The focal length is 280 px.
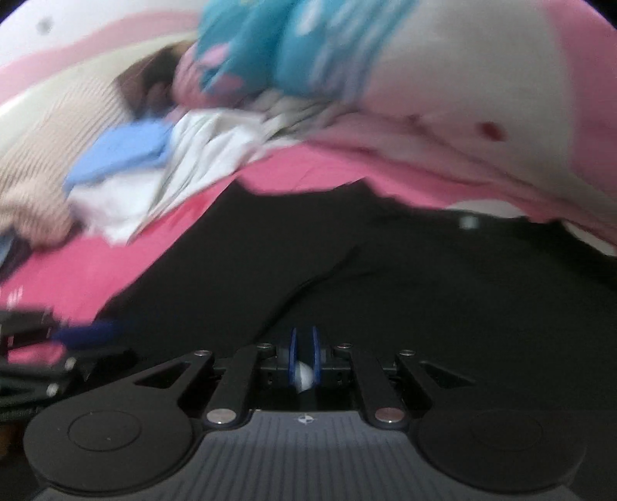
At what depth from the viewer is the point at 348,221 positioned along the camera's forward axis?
0.694ft

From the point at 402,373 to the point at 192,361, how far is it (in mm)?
65

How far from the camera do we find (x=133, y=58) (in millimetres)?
753

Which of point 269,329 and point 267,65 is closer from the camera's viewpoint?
point 269,329

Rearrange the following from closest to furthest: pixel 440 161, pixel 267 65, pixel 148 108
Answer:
pixel 440 161
pixel 267 65
pixel 148 108

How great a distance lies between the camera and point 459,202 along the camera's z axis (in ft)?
0.70

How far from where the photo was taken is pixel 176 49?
0.63 m

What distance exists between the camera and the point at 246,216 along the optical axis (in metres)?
0.24

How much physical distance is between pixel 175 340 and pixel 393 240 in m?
0.15

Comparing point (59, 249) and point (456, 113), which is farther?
point (59, 249)

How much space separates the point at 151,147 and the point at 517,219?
397 millimetres

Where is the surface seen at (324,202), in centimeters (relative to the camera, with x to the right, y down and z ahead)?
(1.5, -5.1, 23.5)

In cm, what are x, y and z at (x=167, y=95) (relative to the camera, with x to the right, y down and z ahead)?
(-41.2, -49.8, 67.3)

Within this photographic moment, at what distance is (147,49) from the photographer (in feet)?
2.59

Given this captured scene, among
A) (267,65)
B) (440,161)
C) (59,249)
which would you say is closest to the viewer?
(440,161)

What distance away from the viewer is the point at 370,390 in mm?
67

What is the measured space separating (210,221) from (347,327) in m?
0.16

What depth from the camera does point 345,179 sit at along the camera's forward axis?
0.893ft

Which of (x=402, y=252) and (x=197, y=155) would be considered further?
(x=197, y=155)

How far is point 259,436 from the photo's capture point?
0.05m

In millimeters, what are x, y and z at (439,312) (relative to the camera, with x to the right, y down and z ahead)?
(72, 27, 143)

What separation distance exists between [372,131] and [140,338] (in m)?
0.30

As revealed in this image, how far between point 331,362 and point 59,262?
0.37m
